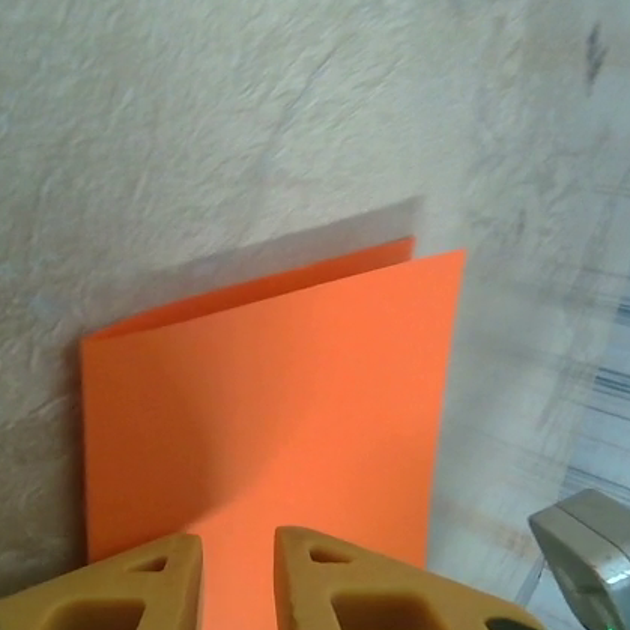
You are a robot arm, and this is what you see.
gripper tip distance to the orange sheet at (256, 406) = 1 inch
